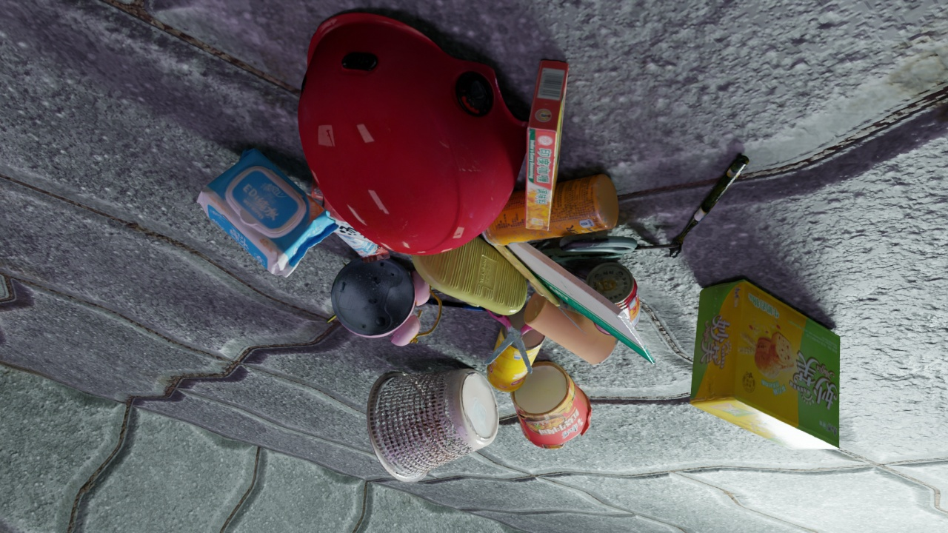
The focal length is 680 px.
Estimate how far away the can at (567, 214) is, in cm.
73.6
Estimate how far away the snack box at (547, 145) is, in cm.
63.1
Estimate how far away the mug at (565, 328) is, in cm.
96.8
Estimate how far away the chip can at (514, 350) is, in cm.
111.2
